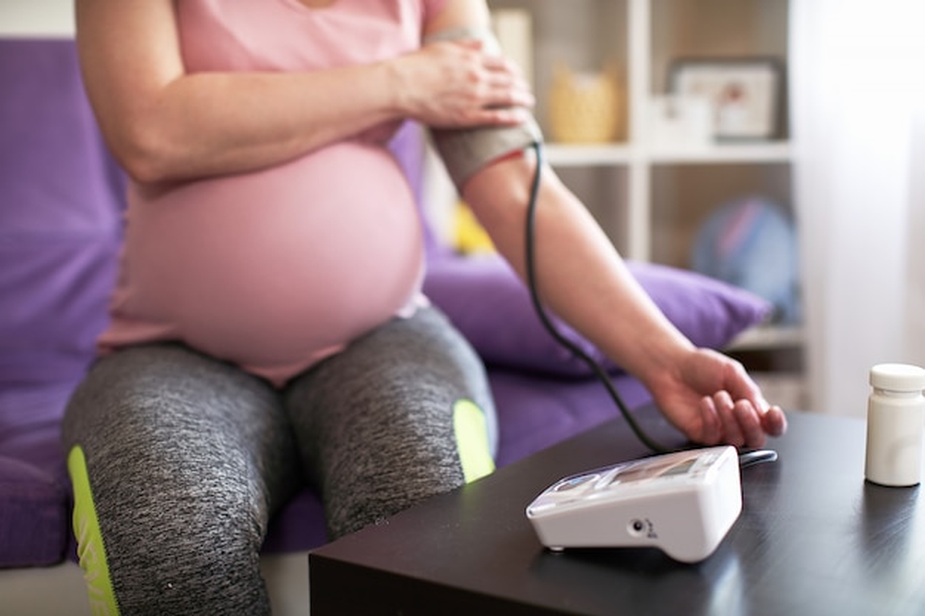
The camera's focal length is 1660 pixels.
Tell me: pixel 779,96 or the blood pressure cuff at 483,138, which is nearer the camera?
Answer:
the blood pressure cuff at 483,138
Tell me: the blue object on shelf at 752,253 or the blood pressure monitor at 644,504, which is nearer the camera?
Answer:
the blood pressure monitor
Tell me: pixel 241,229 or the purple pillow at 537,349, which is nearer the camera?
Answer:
pixel 241,229
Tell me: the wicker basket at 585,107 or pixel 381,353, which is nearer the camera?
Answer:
pixel 381,353
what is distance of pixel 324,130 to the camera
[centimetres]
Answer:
155.9 centimetres
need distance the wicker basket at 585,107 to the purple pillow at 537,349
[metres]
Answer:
0.839 metres
